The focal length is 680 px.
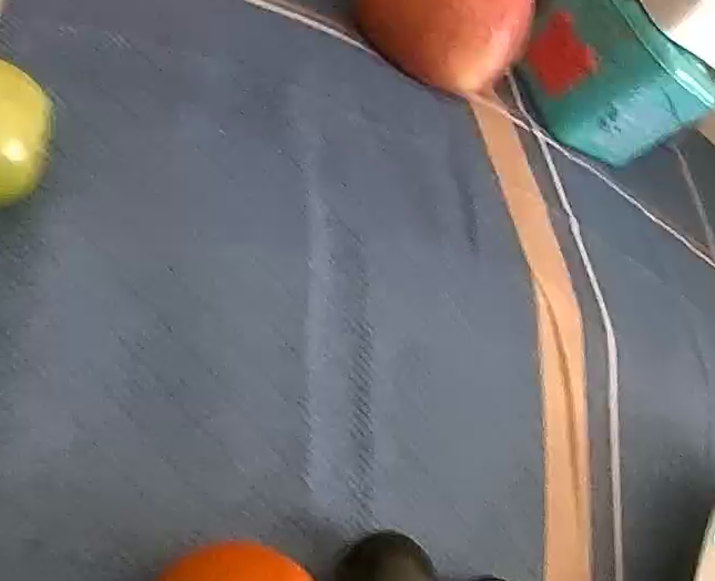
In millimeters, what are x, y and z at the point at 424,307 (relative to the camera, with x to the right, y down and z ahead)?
(20, 5, 207)

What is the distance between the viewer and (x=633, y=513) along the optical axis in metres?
0.24

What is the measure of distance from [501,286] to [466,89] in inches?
3.57

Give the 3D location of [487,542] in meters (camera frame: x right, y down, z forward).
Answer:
(0.040, 0.070, 0.187)

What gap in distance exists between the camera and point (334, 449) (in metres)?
0.17

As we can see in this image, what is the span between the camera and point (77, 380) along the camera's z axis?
13.8 cm

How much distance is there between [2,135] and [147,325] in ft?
0.18

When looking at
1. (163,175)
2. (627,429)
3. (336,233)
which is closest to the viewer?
(163,175)

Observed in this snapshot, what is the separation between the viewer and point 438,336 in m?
0.21

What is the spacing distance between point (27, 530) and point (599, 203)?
29.2cm

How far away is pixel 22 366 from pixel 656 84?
0.978 feet

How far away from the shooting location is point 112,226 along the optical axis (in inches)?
6.32

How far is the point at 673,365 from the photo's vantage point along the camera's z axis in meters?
0.30

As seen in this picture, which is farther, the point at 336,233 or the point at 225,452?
the point at 336,233

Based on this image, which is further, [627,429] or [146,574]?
[627,429]

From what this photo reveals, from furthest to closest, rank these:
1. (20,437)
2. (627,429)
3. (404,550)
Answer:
(627,429), (404,550), (20,437)

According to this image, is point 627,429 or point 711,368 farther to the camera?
point 711,368

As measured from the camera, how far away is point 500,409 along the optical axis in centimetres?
20.9

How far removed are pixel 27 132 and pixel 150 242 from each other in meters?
0.04

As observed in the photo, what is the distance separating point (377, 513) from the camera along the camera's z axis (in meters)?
0.17

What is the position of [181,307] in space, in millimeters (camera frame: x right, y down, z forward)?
(-42, 4, 161)

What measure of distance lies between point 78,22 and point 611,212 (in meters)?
0.25

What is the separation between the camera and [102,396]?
14.0cm
